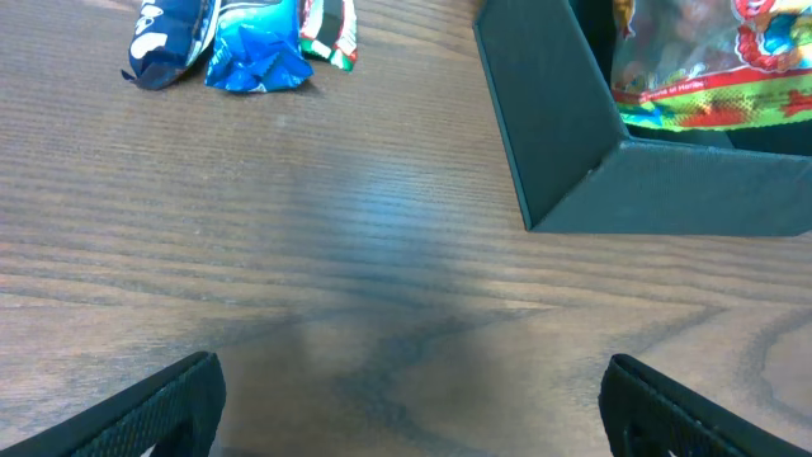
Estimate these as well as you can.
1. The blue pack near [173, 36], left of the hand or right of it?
Should be left.
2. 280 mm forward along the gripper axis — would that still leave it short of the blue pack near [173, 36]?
No
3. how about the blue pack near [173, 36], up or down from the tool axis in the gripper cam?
It has to go up to point at the blue pack near [173, 36].
